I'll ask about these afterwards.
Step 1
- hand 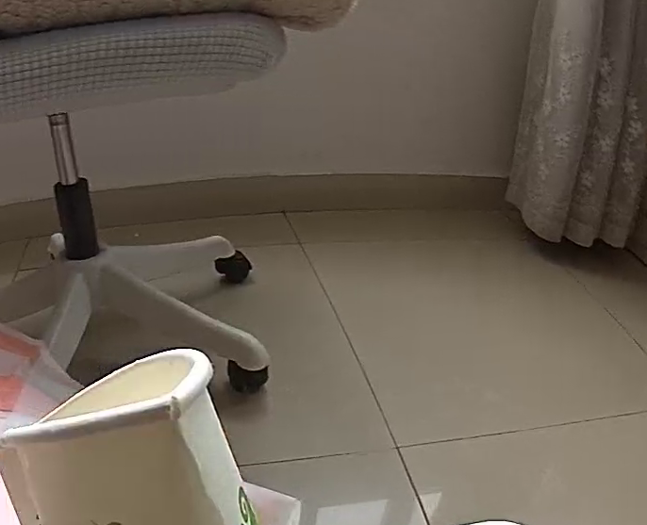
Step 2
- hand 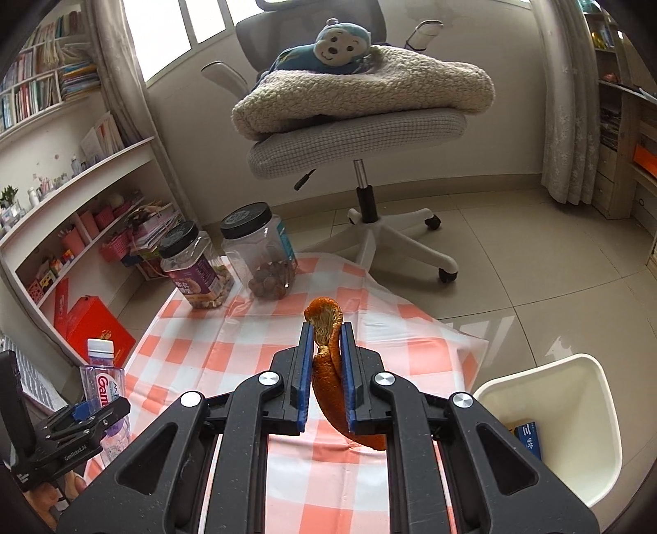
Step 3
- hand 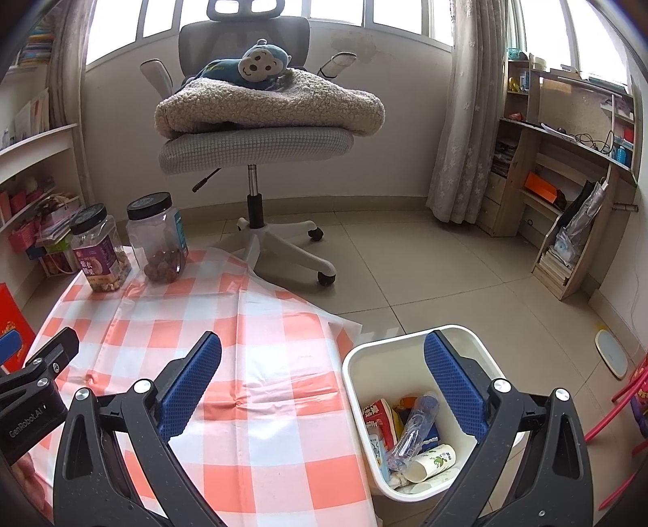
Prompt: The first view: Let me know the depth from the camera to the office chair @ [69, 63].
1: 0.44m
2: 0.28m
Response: 1

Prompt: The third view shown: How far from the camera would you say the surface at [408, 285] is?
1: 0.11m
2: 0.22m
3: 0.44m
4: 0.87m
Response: 4

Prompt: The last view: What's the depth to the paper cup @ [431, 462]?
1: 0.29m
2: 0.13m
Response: 1

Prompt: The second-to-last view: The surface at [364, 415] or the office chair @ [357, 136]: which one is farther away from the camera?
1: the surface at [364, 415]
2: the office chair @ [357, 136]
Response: 2

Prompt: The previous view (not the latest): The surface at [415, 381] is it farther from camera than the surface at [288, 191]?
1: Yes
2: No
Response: 2

